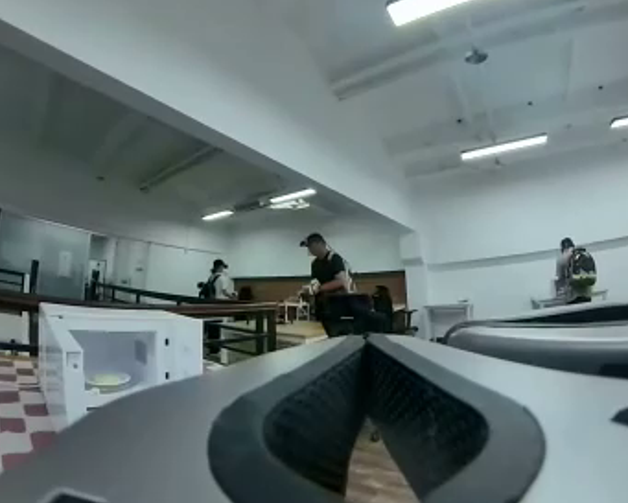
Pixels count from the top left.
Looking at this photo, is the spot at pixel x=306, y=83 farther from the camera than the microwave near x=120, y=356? Yes.
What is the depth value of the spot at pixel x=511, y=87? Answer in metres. 2.61 m.
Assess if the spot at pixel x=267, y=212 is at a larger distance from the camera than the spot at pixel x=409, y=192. Yes.
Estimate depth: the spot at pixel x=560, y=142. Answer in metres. 3.25 m.
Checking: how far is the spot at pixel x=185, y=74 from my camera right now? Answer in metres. 1.58 m.
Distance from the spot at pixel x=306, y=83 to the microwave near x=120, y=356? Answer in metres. 2.80 m.
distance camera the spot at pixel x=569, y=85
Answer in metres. 2.22 m.
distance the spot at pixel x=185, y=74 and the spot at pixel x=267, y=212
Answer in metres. 5.29 m.
